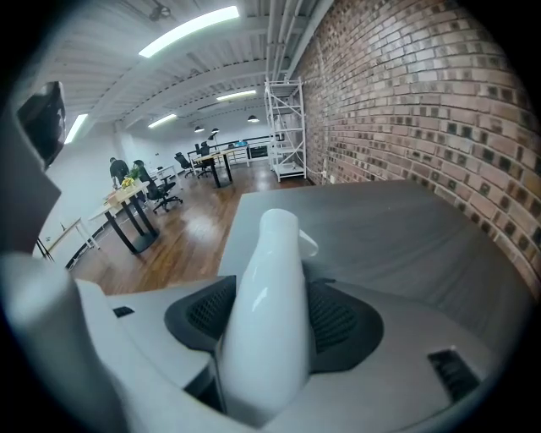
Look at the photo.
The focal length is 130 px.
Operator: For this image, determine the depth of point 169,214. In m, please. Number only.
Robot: 2.114
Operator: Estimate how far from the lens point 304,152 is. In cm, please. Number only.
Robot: 239.1
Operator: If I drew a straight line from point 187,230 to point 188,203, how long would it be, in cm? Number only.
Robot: 108.7
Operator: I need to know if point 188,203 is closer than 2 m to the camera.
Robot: No
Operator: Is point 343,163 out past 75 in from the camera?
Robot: No
